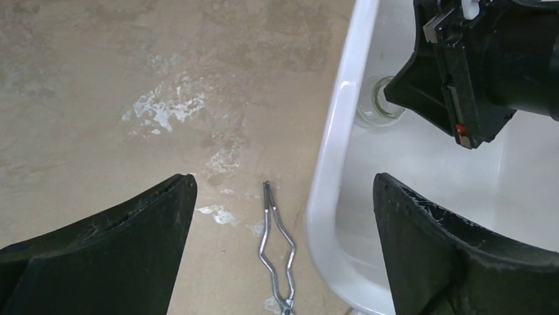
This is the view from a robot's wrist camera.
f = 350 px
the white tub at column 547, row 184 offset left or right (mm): 238 right
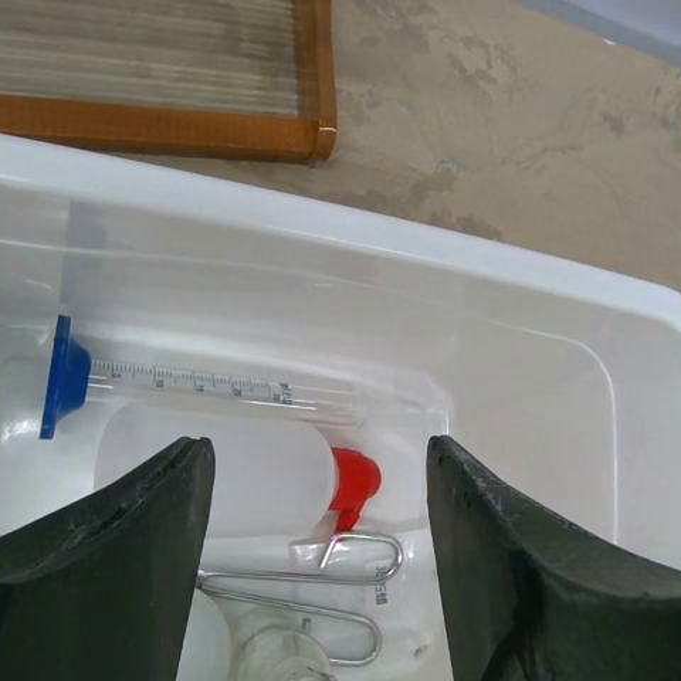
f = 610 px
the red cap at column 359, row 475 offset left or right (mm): 13 right
